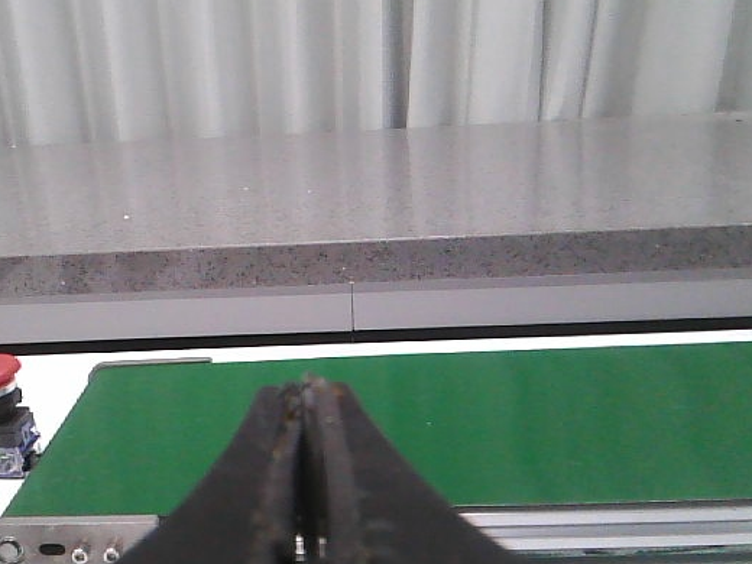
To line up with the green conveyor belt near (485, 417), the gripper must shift right.
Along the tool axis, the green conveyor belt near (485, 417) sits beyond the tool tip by 23.0 cm.
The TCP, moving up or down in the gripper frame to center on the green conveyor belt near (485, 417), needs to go 13.4 cm down.
